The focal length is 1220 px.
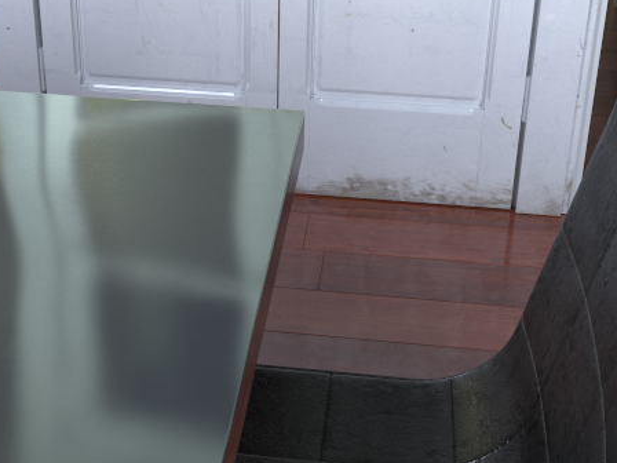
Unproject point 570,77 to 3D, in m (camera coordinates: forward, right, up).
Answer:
(2.49, 0.53, 0.31)

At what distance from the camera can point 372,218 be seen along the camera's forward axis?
263cm

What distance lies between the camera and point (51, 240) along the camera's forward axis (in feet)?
4.28

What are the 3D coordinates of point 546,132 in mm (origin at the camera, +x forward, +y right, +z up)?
(2556, 493, 206)

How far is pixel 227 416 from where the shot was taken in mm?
1075

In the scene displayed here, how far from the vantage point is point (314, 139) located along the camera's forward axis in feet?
8.63

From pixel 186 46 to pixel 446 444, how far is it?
4.66 ft

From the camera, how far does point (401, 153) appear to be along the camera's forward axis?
263cm

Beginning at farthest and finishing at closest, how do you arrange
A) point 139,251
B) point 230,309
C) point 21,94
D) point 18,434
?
point 21,94, point 139,251, point 230,309, point 18,434

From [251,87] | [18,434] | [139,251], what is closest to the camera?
[18,434]

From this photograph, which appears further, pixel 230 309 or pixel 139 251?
pixel 139 251

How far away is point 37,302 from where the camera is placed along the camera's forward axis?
47.6 inches

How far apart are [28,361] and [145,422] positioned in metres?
0.14

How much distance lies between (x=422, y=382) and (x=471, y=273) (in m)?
1.06

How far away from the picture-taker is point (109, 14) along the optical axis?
8.32 feet

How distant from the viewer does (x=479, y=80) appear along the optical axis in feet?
8.33

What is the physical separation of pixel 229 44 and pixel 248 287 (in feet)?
4.54

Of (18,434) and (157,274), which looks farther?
(157,274)

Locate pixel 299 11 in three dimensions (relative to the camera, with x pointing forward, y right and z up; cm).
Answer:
(248, -2, 45)

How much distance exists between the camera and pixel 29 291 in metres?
1.22

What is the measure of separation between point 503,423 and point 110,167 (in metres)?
0.54

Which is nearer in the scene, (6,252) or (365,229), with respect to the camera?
(6,252)

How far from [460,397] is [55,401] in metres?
0.50
